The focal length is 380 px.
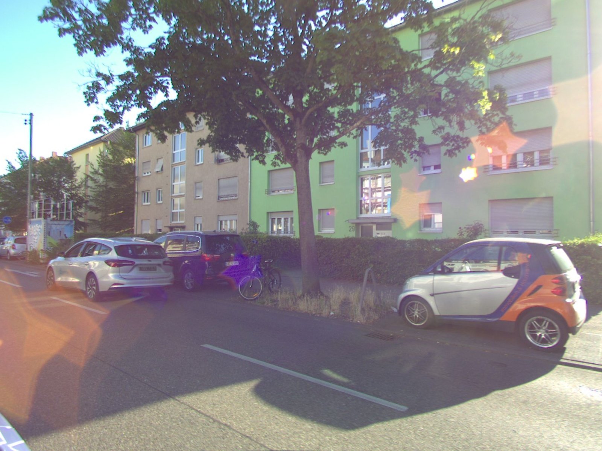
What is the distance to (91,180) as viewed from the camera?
1468 inches

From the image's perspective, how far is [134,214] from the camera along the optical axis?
36.4 metres

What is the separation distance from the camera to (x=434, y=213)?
18187 millimetres

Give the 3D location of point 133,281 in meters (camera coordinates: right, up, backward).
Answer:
(-3.48, -1.13, -7.60)

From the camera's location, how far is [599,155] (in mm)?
14276

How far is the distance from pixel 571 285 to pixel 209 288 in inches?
314

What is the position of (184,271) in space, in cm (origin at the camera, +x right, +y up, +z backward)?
(-272, -104, -865)

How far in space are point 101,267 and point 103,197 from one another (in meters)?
33.8

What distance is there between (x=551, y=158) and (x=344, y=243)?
373 inches

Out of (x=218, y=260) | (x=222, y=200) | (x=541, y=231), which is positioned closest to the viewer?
(x=218, y=260)

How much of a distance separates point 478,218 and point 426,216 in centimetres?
234

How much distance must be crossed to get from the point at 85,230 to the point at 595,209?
45.9 meters

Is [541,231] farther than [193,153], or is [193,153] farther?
[193,153]

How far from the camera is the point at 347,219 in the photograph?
20802 millimetres

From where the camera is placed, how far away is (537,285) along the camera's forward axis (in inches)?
215

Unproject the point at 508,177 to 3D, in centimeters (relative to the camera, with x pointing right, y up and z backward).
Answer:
(859, 194, -1605)

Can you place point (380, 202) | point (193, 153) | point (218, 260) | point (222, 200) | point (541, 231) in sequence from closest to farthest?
point (218, 260) < point (541, 231) < point (380, 202) < point (222, 200) < point (193, 153)

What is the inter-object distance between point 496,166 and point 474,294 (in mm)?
13149

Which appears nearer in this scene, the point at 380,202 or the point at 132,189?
the point at 380,202

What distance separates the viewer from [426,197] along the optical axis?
715 inches

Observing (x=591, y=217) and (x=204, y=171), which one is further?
(x=204, y=171)

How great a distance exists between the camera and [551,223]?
50.4 feet

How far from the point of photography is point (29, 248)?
68.4 ft
